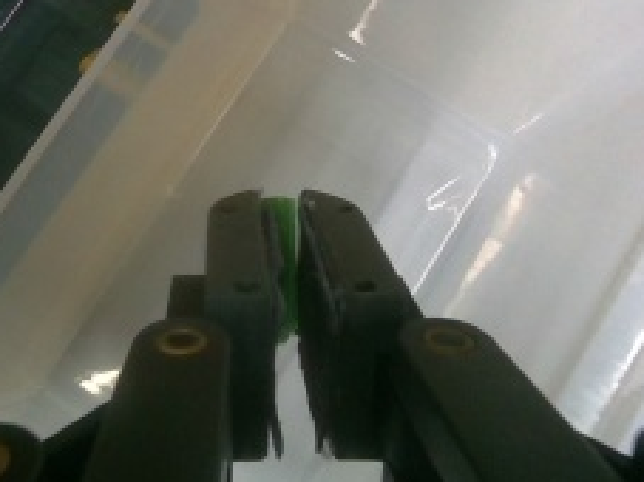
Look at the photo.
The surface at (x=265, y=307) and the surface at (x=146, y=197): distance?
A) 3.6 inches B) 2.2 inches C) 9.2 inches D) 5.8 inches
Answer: A
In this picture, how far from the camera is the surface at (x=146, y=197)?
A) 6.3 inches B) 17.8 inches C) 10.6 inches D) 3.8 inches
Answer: A
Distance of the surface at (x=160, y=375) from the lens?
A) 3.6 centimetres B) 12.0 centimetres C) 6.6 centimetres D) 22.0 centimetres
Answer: C
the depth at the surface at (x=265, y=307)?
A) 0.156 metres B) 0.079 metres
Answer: B
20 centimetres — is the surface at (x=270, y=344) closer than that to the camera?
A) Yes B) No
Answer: A
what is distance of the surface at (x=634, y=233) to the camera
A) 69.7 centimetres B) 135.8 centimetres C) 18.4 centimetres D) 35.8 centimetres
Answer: C
